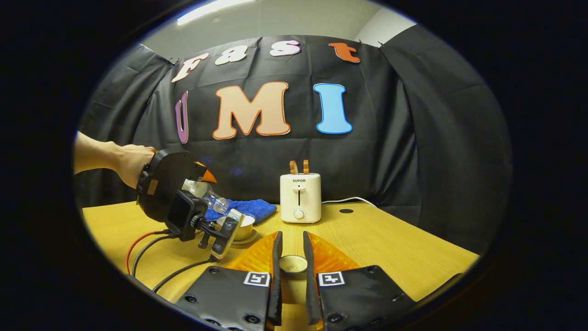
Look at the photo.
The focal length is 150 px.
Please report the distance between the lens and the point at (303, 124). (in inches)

Its depth is about 25.7in.

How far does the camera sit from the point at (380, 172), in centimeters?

61.9cm or so.

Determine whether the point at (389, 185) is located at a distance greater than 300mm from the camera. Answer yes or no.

Yes.

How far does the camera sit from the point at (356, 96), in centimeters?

It's 62.4cm away.

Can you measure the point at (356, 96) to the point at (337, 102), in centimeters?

Straight line: 12.4cm.

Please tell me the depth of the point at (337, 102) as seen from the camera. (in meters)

Looks like 0.632m.

